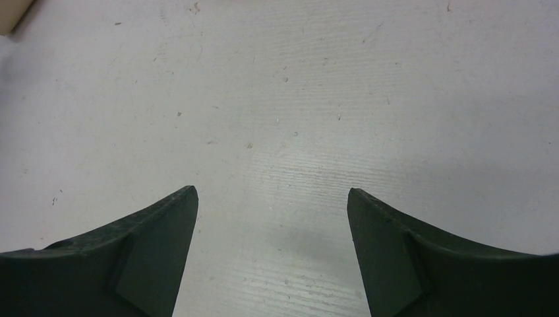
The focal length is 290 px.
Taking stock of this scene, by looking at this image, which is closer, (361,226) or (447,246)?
(447,246)

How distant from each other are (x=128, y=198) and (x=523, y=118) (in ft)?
1.124

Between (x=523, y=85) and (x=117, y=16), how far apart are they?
443 millimetres

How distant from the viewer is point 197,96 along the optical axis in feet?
0.958

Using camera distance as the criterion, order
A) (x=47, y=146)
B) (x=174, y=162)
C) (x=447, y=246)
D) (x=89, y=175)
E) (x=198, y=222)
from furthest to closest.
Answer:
1. (x=47, y=146)
2. (x=89, y=175)
3. (x=174, y=162)
4. (x=198, y=222)
5. (x=447, y=246)

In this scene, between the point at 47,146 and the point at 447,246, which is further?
the point at 47,146

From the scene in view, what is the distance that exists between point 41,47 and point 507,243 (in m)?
0.605

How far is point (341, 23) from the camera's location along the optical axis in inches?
9.77

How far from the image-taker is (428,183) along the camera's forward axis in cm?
19.6

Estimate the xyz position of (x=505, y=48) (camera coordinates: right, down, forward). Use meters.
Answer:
(0.159, -0.076, 0.196)

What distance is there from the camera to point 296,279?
8.47 inches

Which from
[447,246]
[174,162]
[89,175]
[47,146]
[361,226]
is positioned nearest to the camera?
[447,246]

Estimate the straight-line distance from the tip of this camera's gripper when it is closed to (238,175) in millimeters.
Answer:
109

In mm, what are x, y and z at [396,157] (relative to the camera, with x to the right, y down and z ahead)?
(87, 0, 207)

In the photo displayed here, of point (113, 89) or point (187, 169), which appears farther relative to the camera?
point (113, 89)

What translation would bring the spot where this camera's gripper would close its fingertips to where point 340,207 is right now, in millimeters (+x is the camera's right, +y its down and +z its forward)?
(50, 18, 65)

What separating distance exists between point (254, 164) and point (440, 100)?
0.152 m

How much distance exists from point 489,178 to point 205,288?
0.748ft

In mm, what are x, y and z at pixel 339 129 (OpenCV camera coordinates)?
(49, -23, 228)

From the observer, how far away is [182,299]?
248 millimetres

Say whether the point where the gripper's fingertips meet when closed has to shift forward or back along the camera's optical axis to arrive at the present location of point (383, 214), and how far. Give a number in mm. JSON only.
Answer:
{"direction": "back", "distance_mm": 46}

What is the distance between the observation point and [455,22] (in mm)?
212

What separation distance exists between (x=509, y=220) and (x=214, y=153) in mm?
227

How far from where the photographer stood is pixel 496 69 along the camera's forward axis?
195 millimetres

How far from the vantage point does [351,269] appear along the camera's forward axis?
0.203 meters

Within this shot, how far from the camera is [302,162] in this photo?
23.4cm

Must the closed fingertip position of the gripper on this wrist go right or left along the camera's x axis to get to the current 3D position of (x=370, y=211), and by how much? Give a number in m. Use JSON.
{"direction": "right", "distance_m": 0.040}
